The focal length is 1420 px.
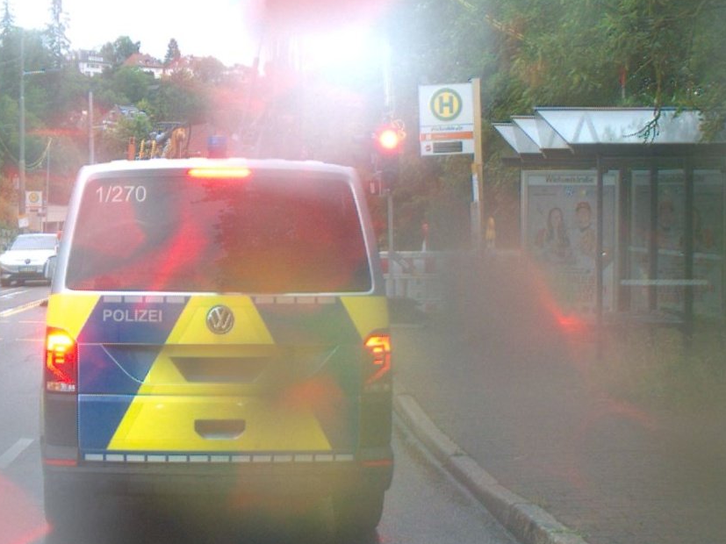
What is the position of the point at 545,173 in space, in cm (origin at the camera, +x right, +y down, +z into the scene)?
(243, -127, 1949)

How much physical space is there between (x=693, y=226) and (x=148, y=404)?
1386 cm

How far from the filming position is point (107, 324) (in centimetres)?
696

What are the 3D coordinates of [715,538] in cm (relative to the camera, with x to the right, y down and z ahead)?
(166, 121, 704)

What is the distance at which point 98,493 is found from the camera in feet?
22.4

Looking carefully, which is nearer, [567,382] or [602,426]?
[602,426]

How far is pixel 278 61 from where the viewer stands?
57.1 meters

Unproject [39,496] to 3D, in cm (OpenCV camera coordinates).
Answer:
(-193, 129, 837)

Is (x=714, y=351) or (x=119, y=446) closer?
(x=119, y=446)

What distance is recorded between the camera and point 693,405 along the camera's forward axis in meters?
12.5

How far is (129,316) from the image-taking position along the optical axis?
6.95m

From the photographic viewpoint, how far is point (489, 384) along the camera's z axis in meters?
14.4

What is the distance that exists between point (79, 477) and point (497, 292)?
1701 cm

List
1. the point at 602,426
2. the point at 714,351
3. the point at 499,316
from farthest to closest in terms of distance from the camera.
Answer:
the point at 499,316, the point at 714,351, the point at 602,426

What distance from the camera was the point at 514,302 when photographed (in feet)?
75.4

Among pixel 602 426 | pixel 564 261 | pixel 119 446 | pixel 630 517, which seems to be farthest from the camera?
pixel 564 261

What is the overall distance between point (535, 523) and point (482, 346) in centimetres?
1068

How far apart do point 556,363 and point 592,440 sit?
5642mm

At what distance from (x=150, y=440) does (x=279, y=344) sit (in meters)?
0.78

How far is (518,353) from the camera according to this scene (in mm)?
17509

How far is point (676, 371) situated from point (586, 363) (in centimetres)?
253

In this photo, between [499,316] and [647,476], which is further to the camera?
[499,316]

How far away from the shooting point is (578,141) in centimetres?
1505
